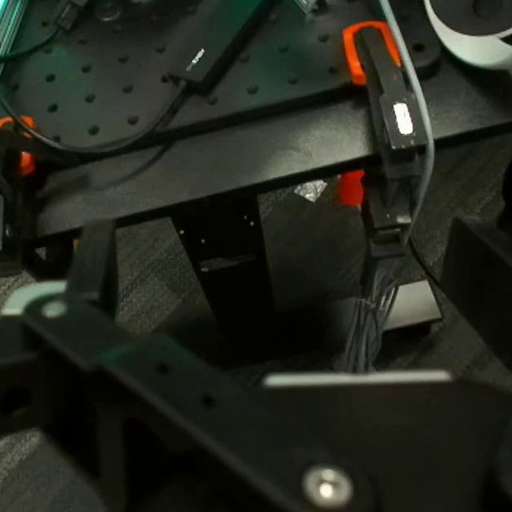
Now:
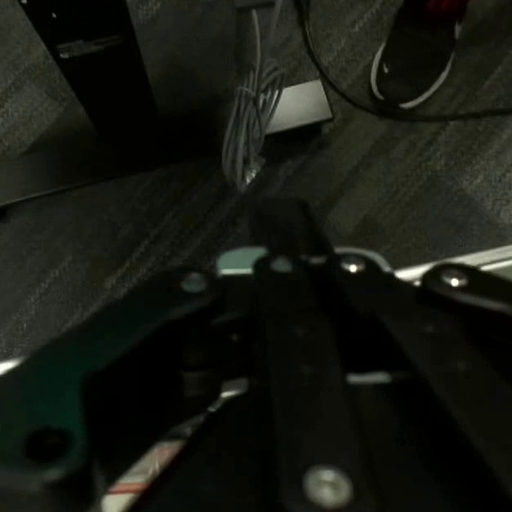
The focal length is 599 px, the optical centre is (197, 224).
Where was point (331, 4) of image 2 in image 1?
[433, 209]
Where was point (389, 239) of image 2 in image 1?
out of view
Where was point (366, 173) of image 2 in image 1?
[481, 373]
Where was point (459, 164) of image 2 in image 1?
out of view
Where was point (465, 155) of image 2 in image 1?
out of view
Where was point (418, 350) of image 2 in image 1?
on the gripper
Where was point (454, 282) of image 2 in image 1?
on the gripper
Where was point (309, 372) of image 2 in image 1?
on the gripper
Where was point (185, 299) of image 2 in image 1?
on the gripper
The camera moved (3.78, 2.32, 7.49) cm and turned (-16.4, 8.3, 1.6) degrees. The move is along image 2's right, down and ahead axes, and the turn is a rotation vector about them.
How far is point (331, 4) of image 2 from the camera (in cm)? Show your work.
Same point in image 1: (433, 209)
Lens distortion: small
With the camera's turn undone = (433, 209) rotated by (16.4, -8.3, -1.6) degrees = (343, 30)
Disparity in y = 30 - 4 = 26 px
Pixels from centre = 30 - 224 = -194 px
Depth = (focal length * move down - pixels from centre * move ahead) / disparity = (599 * 2.32 - (-194) * 7.49) / 26 = (1389.68 - (-1453.06)) / 26 = 2842.74 / 26 = 109.3 cm
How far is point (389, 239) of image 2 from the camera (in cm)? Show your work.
Same point in image 1: out of view, so can't triangulate
Depth ~ 98.1 cm
